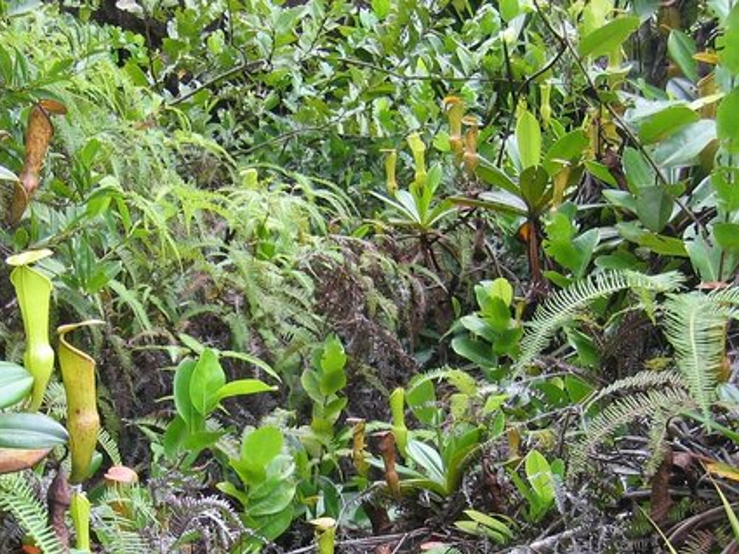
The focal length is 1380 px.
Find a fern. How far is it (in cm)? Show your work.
Position in the image: (583, 304)
Edge pixels: (522, 339), (677, 273)
Size in pixels = √((677 − 522)² + (339 − 273)²) = 168 px
Actual size ≈ 23.8 cm
Distance from the camera = focal length × actual size / size in pixels = 1380 × 23.8 / 168 = 195.5 cm
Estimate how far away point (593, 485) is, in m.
1.777
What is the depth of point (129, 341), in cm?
235.9
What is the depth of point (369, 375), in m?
2.552
